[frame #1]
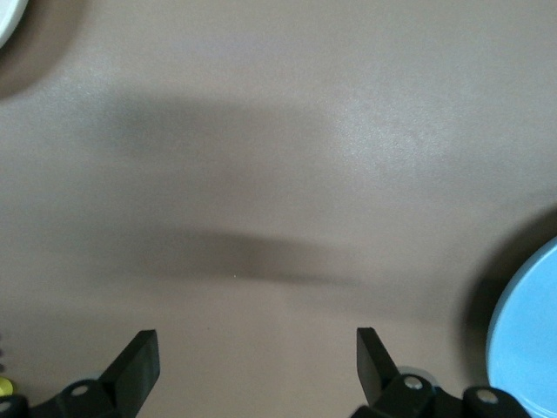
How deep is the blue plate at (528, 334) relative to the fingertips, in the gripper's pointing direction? 6.9 centimetres
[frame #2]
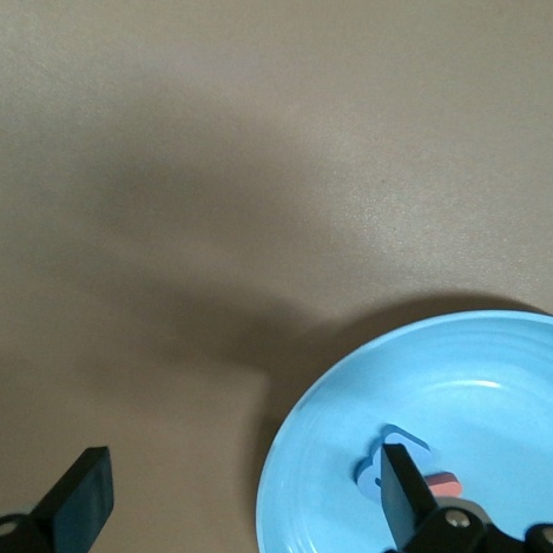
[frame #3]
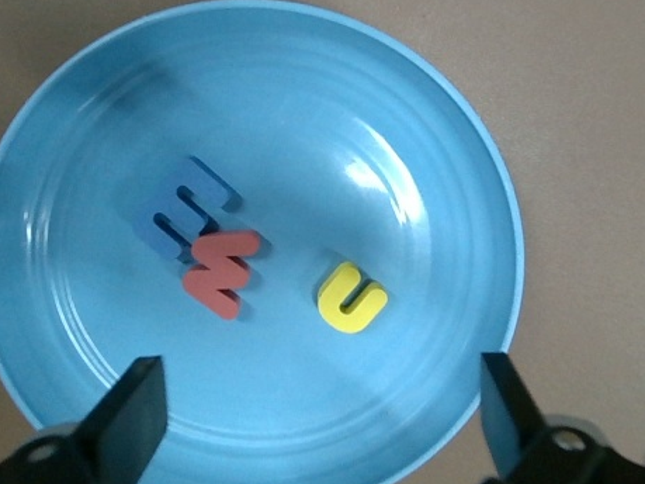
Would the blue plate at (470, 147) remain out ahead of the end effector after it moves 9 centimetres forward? Nope
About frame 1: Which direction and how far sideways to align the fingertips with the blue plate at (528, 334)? 18.9 centimetres to the right
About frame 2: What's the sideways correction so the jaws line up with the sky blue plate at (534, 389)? 13.0 centimetres to the right
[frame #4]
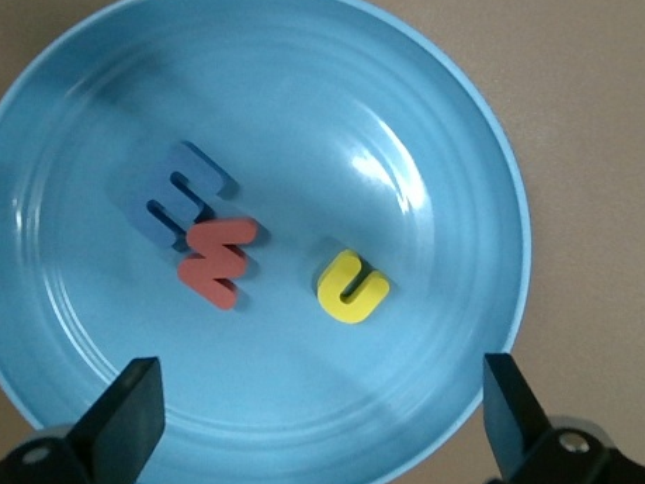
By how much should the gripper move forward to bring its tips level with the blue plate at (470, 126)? 3.6 centimetres
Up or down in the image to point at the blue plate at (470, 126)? Up
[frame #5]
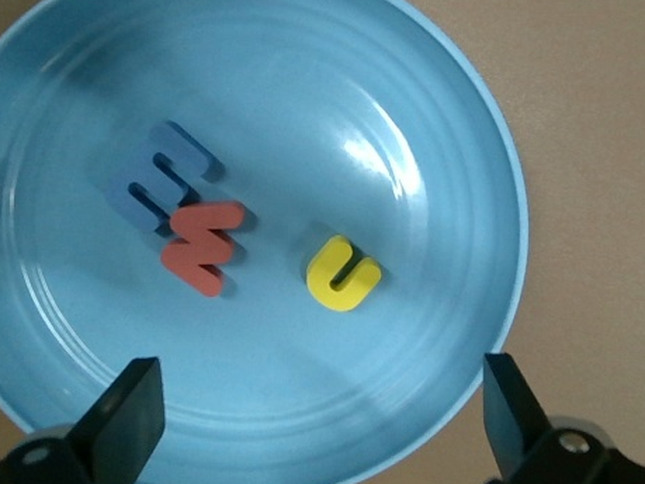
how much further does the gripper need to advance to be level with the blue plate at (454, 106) 3.2 centimetres
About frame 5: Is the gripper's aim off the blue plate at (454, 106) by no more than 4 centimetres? Nope
